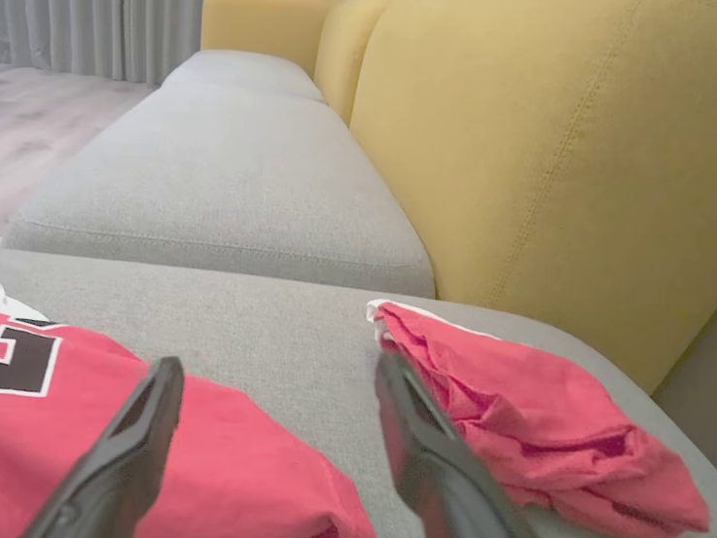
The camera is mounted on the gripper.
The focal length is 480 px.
Could you estimate how far the surface at (391, 313) is from the camera, in m? A rough figure will do.
0.31
delta depth the surface at (518, 135) vs the surface at (237, 424), in m? A rough figure will do.
0.37
Where along the depth axis is the surface at (233, 239), counting from the camera, in m? A rough figure will do.
0.57
